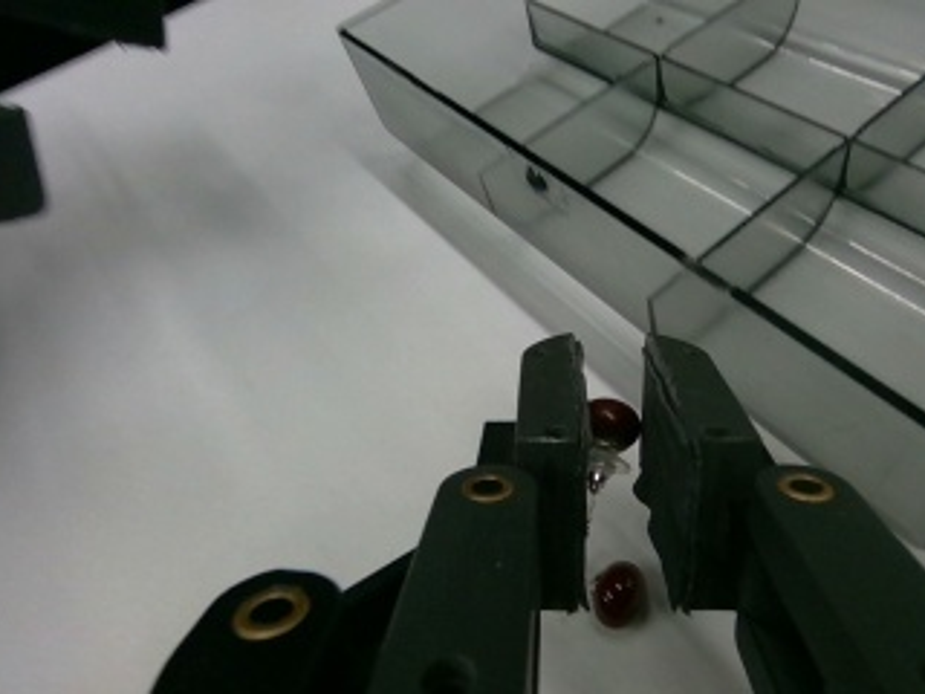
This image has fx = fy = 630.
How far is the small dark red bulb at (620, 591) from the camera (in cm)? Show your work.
Physical span ≈ 1.0 cm
Edges: (620, 562), (620, 626)
Apparent span = 626 - 562 = 64 px
Distance = focal length × physical span / apparent span = 630 × 1.0 / 64 = 9.8 cm
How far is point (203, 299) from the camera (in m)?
0.186
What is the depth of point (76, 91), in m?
0.286
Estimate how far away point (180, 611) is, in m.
0.130
